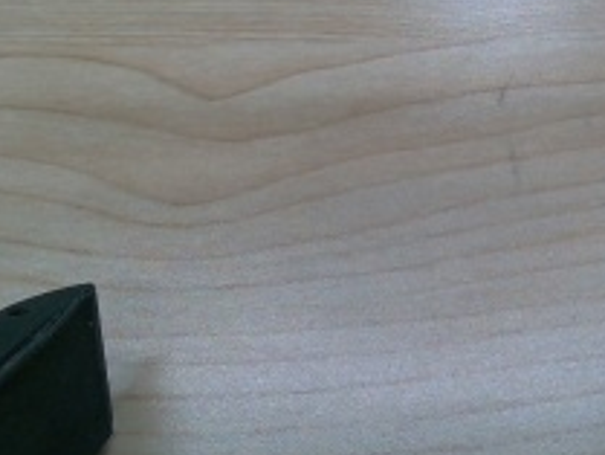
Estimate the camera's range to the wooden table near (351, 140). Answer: Around 12.1 centimetres.
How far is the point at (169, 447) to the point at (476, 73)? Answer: Around 9.1 centimetres.
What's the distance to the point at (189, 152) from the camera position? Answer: Around 12.2 centimetres.
